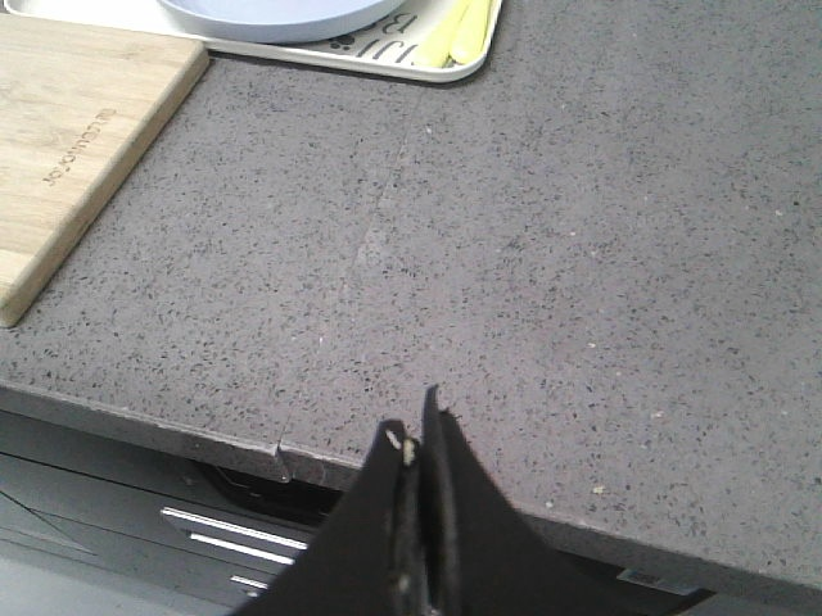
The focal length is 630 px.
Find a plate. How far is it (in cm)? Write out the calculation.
Location: (329, 22)
Edges: (177, 21), (375, 21)
Size in pixels = 375 - 177 = 198 px
Physical size: about 14.0 cm
Depth = focal length * physical size / size in pixels = 630 * 14.0 / 198 = 44.5 cm
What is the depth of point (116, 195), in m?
0.38
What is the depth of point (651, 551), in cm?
26.2
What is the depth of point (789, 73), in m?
0.45
